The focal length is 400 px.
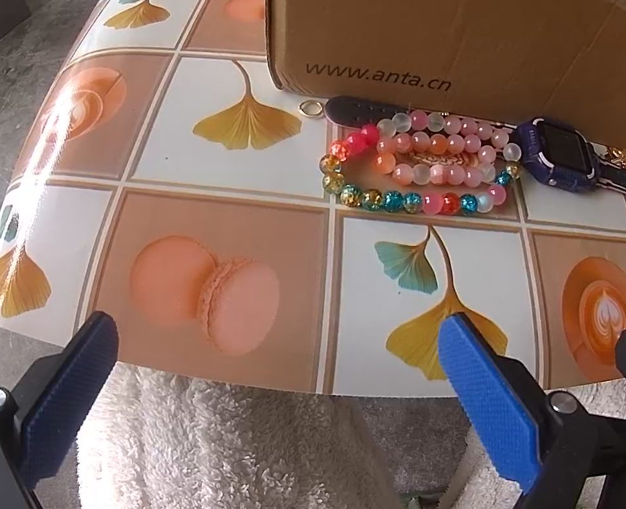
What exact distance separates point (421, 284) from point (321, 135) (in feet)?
0.285

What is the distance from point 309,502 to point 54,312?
15.5 cm

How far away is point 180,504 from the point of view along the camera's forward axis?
15.7 centimetres

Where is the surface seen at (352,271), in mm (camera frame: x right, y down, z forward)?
(16, 7, 163)

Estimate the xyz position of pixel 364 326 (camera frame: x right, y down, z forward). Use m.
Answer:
(0.020, 0.028, 0.154)

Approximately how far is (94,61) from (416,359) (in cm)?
24.6

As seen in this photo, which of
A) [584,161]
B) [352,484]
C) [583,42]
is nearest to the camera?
[583,42]

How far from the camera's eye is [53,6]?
3.093ft

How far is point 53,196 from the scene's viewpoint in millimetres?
162

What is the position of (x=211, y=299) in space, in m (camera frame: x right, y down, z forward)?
(-0.040, 0.018, 0.153)

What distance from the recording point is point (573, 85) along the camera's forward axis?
16.8 cm

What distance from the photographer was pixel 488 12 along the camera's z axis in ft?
0.455

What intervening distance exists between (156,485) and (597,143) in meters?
0.326

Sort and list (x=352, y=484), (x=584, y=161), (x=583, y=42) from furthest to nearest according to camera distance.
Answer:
(x=352, y=484), (x=584, y=161), (x=583, y=42)

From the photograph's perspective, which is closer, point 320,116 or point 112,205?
point 112,205

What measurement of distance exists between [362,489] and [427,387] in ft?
0.366

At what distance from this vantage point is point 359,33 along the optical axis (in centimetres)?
15.9

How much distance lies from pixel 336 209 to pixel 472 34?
0.104 meters

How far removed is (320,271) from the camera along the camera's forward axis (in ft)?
0.530

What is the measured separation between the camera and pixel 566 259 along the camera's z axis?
174mm

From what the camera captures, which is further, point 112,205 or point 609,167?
point 609,167

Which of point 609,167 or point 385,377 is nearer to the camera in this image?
point 385,377

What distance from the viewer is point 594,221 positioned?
18.6cm
